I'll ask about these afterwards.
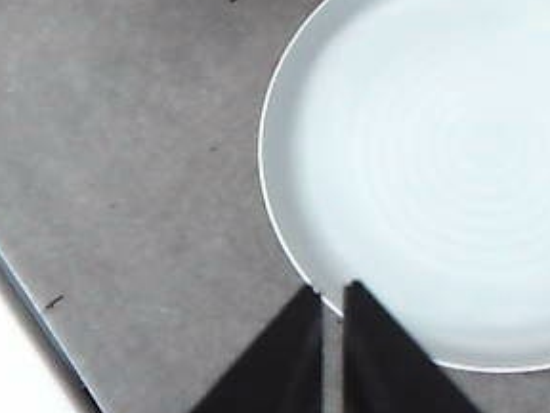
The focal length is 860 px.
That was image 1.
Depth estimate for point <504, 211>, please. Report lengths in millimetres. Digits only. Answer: 340
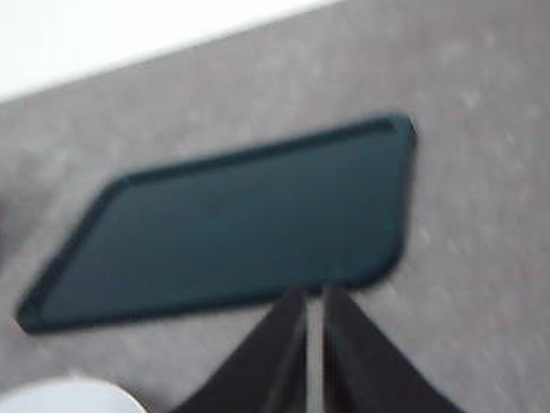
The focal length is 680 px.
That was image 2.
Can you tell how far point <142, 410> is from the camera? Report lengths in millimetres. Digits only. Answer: 343
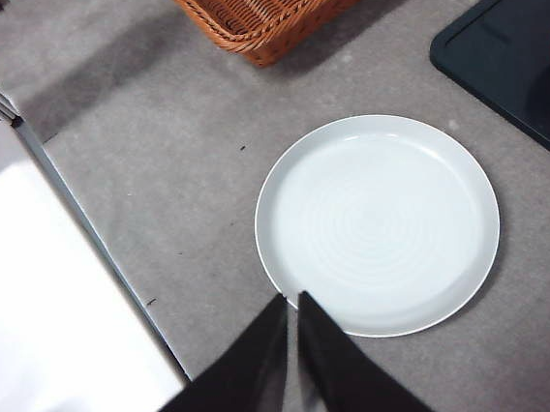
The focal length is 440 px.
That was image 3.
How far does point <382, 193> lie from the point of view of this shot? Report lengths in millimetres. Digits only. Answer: 359
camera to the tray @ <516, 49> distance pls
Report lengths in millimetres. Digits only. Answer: 386
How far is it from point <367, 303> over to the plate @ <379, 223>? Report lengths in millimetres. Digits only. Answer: 65
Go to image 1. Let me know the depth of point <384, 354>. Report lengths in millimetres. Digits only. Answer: 100
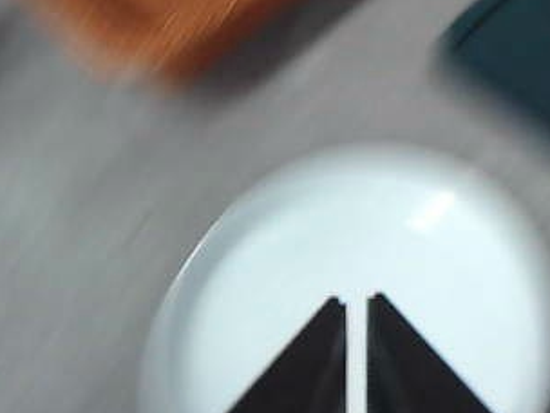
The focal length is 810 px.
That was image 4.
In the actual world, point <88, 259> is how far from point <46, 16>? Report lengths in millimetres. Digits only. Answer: 197
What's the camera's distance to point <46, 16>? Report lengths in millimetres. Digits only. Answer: 563
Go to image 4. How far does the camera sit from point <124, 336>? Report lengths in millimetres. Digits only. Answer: 430
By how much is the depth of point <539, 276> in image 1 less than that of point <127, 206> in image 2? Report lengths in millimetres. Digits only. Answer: 212
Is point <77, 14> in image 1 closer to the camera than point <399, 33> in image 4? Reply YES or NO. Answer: YES
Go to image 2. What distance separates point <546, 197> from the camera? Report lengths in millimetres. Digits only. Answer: 361
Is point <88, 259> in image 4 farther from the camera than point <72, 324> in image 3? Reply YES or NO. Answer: YES
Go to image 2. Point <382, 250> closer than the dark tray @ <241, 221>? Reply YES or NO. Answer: YES
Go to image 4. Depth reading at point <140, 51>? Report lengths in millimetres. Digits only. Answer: 442
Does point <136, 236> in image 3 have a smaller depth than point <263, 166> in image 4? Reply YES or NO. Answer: YES
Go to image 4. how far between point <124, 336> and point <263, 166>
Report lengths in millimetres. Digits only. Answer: 117
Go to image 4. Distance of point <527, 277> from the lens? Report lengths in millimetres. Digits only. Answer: 388
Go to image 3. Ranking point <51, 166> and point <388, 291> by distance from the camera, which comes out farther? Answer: point <51, 166>
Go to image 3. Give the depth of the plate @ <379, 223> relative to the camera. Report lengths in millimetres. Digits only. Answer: 350
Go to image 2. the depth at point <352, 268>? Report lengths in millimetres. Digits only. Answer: 371
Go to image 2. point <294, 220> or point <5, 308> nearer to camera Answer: point <294, 220>
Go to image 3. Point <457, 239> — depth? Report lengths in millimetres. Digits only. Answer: 331
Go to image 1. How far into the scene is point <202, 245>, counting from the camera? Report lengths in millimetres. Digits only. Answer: 370
